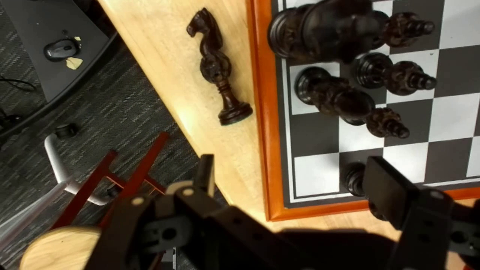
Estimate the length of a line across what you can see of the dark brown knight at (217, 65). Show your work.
Actual span ≈ 2.4 cm
Edges: (201, 72), (229, 61)
Apparent span = √((229 - 201)² + (72 - 61)²) = 30 px
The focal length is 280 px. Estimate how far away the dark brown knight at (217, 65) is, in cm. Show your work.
Depth = focal length × actual span / apparent span = 280 × 2.4 / 30 = 22.4 cm
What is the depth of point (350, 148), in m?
0.250
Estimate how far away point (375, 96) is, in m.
0.232
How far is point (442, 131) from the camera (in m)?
0.244
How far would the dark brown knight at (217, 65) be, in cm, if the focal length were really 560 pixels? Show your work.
Depth = focal length × actual span / apparent span = 560 × 2.4 / 30 = 44.8 cm
